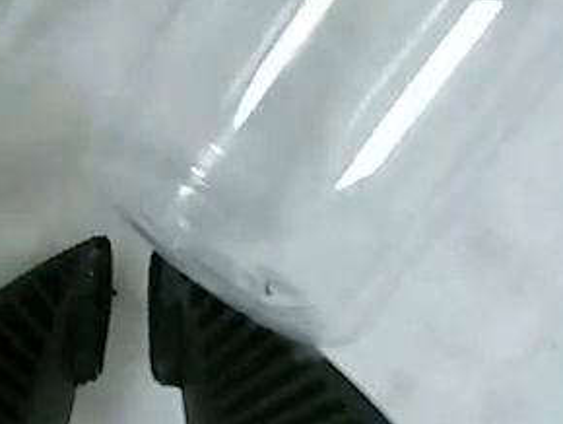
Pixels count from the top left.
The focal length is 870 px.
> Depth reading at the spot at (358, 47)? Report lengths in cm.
14.8 cm
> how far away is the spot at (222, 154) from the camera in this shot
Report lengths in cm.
14.0 cm
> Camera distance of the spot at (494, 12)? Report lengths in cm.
15.5 cm
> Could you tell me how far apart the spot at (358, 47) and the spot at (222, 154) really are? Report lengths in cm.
3.0 cm
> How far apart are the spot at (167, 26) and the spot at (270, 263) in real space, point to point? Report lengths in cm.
4.2 cm
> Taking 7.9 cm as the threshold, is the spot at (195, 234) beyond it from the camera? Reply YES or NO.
YES
